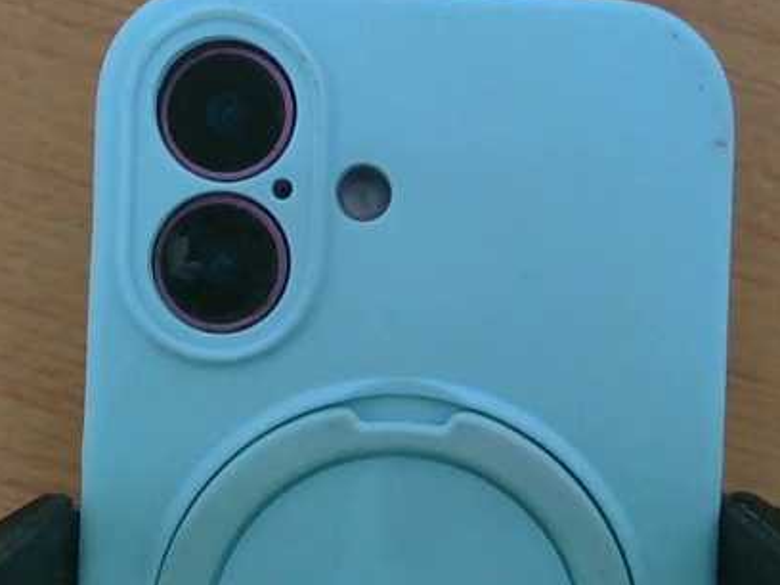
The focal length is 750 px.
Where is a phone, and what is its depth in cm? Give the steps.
Pixel: (410, 297)
Opposite edges: (88, 349), (724, 373)
Size in the image = sqrt((724 - 88)**2 + (373 - 349)**2) = 636 px
Physical size ~ 7.5 cm
Depth = focal length * physical size / size in the image = 750 * 7.5 / 636 = 8.8 cm
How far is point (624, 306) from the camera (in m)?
0.087
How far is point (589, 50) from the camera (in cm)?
8.7
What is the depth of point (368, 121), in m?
0.087
